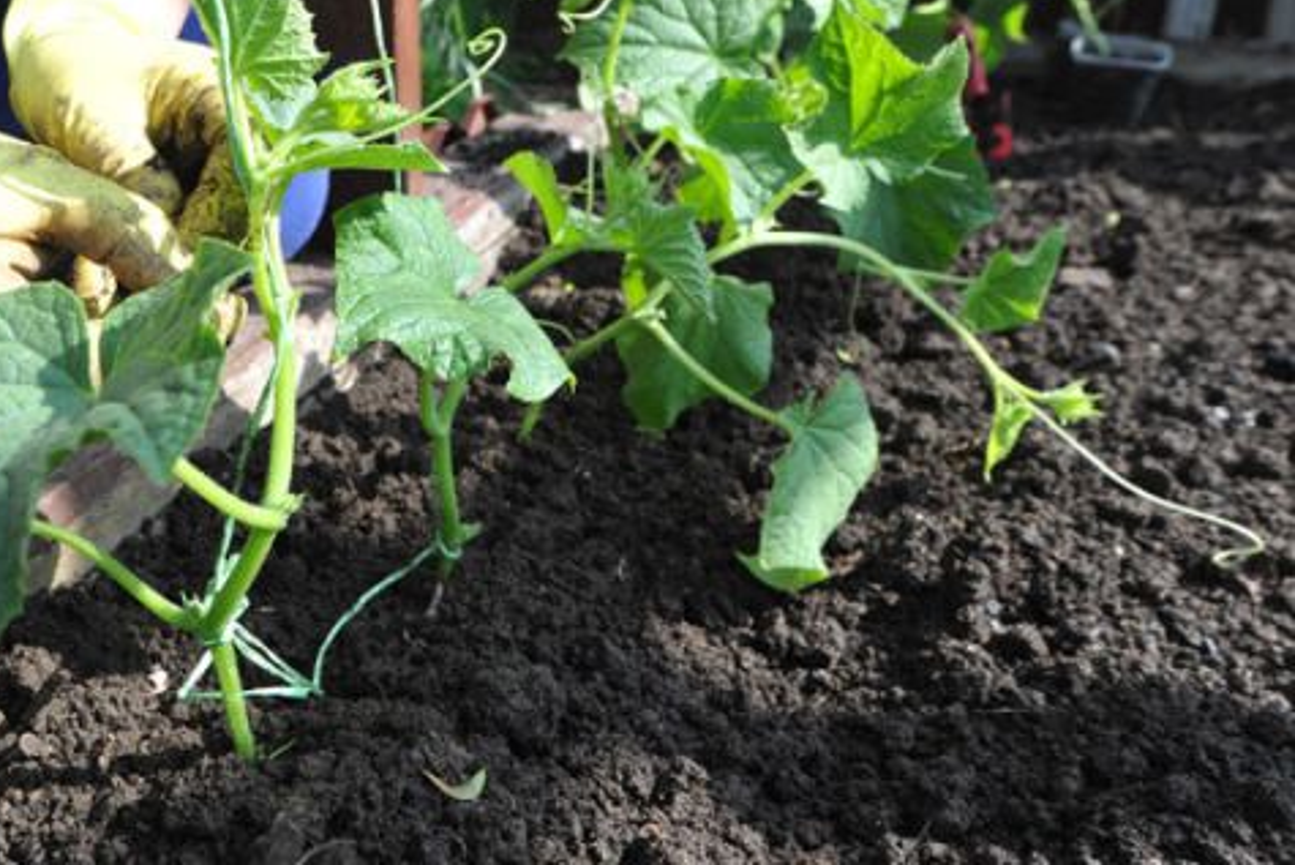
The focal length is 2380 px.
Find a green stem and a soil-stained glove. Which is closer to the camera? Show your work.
Green stem: pixel (273, 484), depth ≈ 96.7 cm
Soil-stained glove: pixel (121, 85), depth ≈ 112.0 cm
Compare the depths: 96.7 < 112.0
Closer to the camera: green stem
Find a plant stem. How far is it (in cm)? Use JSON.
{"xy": [1007, 380], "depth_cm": 122.3}
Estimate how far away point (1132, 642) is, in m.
1.190
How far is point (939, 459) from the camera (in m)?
1.344
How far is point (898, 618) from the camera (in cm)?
121.3
